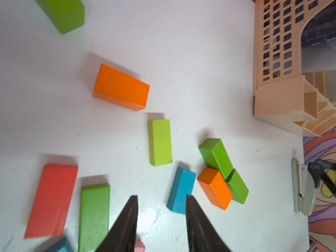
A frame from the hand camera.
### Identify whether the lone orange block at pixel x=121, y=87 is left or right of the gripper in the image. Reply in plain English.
From the hand's current position, the lone orange block at pixel x=121, y=87 is to the left.

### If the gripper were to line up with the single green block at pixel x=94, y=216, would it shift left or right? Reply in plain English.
In the photo, the single green block at pixel x=94, y=216 is found to the left of the gripper.

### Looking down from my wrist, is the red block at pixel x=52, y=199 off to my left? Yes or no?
yes

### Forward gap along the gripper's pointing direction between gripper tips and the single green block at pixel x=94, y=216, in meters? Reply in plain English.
Depth-wise, along the approach, the single green block at pixel x=94, y=216 lies in front of the fingers by 0.033 m.

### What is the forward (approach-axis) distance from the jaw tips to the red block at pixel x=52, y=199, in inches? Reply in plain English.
Only counting the approach direction, the red block at pixel x=52, y=199 is forward of the fingertip plane by 1.1 in.

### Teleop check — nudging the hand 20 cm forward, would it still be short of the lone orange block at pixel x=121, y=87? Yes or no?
no

